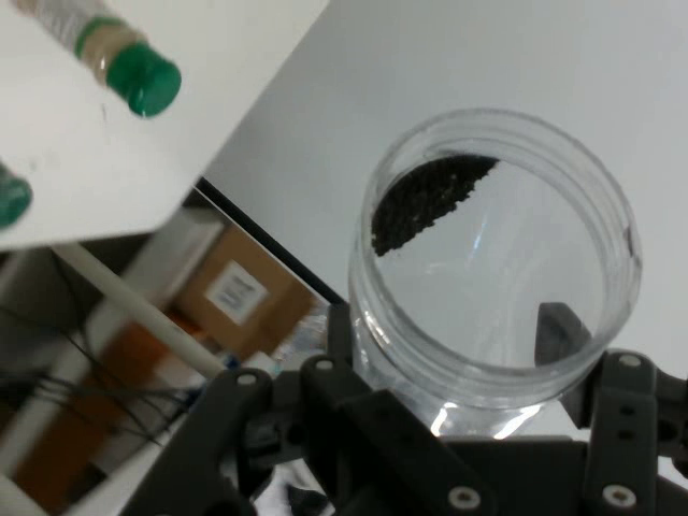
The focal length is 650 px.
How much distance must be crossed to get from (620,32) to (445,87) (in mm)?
219

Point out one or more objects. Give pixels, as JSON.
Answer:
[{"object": "grains", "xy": [425, 200]}, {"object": "jar", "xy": [495, 247]}]

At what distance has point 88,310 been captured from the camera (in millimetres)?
1411

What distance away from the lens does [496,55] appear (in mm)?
842

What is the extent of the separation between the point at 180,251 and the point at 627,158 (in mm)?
791

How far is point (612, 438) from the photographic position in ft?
0.36

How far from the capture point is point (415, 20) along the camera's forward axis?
86.0 cm

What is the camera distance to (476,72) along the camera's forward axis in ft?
2.80

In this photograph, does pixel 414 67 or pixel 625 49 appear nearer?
pixel 625 49

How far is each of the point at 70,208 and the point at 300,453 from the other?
52.3 centimetres

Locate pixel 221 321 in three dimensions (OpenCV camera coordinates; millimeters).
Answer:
(-259, 137, 1371)

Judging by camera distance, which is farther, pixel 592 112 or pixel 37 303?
pixel 37 303

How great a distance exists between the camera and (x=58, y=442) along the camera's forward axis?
1.26 meters

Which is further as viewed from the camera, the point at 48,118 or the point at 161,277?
the point at 161,277

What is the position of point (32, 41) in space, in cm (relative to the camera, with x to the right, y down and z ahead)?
(-19.7, -13.6, 41.4)

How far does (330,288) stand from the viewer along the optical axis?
0.92 m

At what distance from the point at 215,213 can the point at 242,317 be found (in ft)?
0.74

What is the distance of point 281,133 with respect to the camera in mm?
942
